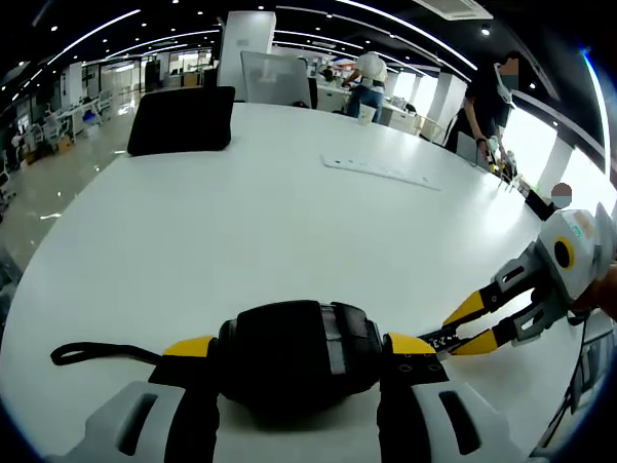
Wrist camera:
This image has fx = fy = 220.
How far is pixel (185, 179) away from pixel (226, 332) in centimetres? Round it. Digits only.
28
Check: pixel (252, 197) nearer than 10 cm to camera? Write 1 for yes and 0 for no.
0
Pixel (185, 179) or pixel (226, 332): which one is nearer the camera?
pixel (226, 332)
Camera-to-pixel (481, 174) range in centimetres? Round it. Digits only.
88
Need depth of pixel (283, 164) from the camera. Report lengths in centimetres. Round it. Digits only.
37
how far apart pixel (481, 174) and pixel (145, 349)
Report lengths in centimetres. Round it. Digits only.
139
